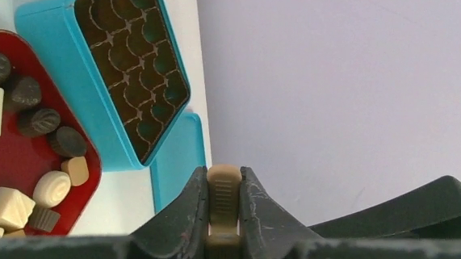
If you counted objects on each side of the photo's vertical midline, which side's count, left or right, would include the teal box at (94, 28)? Left.
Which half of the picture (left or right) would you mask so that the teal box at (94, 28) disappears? Left.
